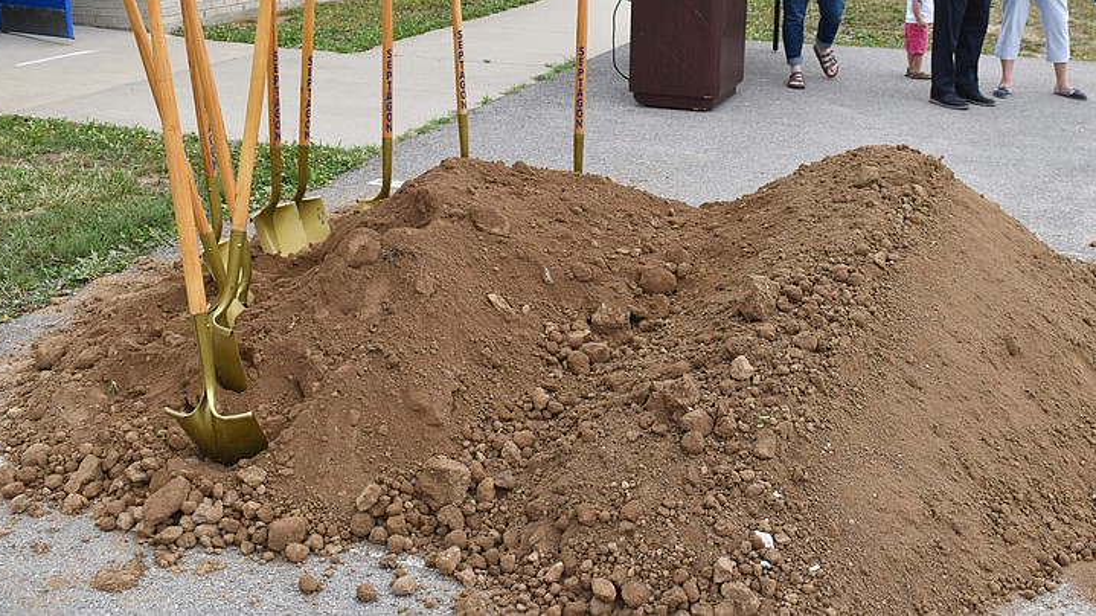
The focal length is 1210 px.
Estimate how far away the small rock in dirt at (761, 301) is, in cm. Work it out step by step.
Edge pixels: (758, 274), (758, 322)
Actual size ≈ 13.5 cm
Size in pixels = 322 - 274 = 48 px
Distance from the camera = focal length × actual size / size in pixels = 1210 × 13.5 / 48 = 340.3 cm
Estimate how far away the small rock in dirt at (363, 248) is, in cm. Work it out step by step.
Edge pixels: (338, 250), (382, 250)
Actual size ≈ 13.7 cm
Size in pixels = 382 - 338 = 44 px
Distance from the camera = focal length × actual size / size in pixels = 1210 × 13.7 / 44 = 376.8 cm
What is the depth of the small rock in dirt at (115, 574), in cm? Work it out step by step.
Edge pixels: (91, 585), (146, 568)
Actual size ≈ 13.7 cm
Size in pixels = √((146 - 91)² + (585 - 568)²) = 58 px
Distance from the camera = focal length × actual size / size in pixels = 1210 × 13.7 / 58 = 285.8 cm
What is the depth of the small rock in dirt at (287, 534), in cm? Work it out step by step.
Edge pixels: (267, 534), (307, 534)
Actual size ≈ 9.9 cm
Size in pixels = 307 - 267 = 40 px
Distance from the camera = focal length × actual size / size in pixels = 1210 × 9.9 / 40 = 299.5 cm
